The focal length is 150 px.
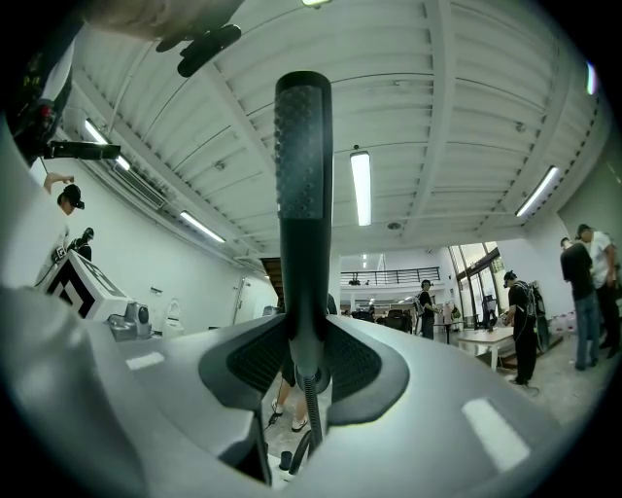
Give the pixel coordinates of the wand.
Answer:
(302, 195)

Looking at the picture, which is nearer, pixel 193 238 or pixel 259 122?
pixel 259 122

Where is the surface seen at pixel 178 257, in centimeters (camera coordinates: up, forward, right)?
(-30.1, 310.8, -341.0)

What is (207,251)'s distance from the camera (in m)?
3.970

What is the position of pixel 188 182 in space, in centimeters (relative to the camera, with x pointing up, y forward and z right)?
(108.2, 198.1, -205.6)

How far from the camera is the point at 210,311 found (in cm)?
388.3

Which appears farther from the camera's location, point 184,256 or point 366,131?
point 184,256

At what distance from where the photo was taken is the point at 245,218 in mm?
2892

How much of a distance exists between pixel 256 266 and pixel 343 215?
369.2 centimetres

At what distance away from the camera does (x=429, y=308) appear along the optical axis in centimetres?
249.5

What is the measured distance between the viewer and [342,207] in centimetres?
240.0

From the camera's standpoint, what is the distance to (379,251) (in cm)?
315.7

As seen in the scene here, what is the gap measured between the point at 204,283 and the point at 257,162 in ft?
12.799

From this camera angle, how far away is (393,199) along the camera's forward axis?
2087 millimetres

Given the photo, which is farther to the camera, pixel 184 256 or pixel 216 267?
pixel 216 267

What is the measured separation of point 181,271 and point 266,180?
341.0cm

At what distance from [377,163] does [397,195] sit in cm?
69.8

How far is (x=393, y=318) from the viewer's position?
2.704 metres
